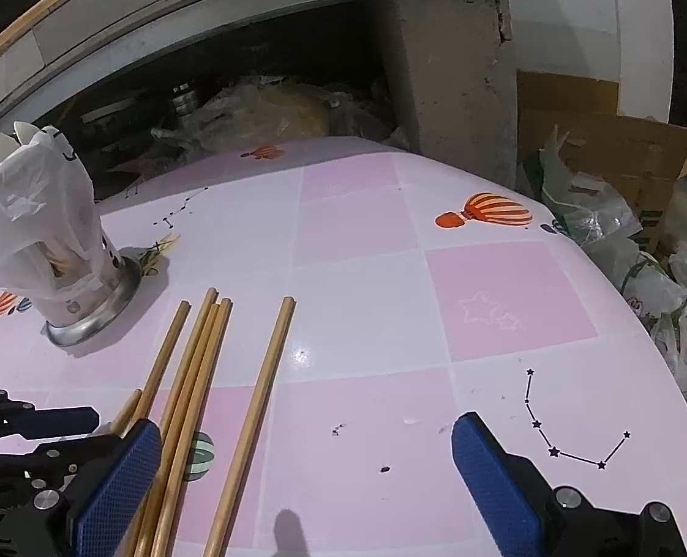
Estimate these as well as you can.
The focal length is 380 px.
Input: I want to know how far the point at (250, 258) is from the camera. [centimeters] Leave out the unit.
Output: 30.4
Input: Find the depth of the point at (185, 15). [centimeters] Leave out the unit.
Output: 30.1
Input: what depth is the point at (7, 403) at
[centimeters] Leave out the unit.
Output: 14.7
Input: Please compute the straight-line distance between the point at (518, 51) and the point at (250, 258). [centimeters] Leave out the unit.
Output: 90.8
